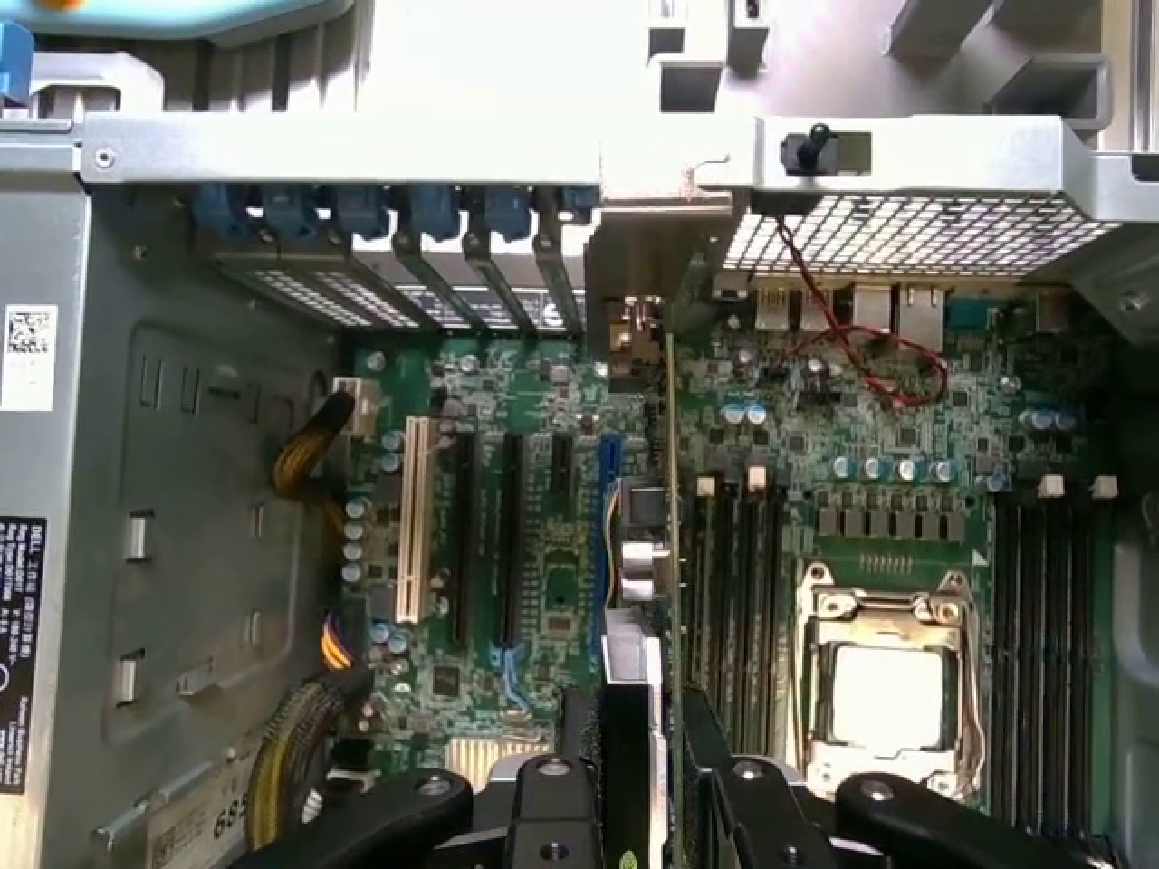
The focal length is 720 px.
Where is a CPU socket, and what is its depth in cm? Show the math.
Pixel: (888, 701)
Endpoints: (795, 677), (978, 688)
Size in the image = √((978 - 795)² + (688 - 677)²) = 183 px
Physical size ≈ 7.3 cm
Distance from the camera = focal length · physical size / size in the image = 720 · 7.3 / 183 = 28.7 cm
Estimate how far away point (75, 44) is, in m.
0.342
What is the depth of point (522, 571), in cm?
30.6
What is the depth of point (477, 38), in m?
0.340
